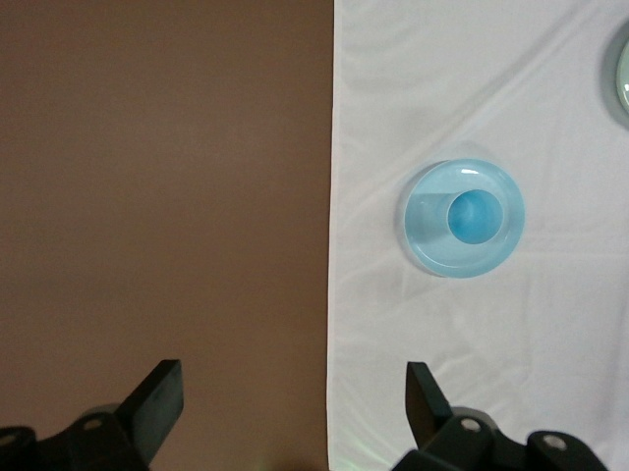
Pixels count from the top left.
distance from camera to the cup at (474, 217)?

About 58.4cm

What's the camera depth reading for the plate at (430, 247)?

About 59.6cm

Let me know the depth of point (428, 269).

About 60.5cm

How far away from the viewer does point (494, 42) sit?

About 54.7cm

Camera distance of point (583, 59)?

About 54.9cm

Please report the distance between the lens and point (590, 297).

About 61.0cm

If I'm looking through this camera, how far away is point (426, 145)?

About 57.4cm

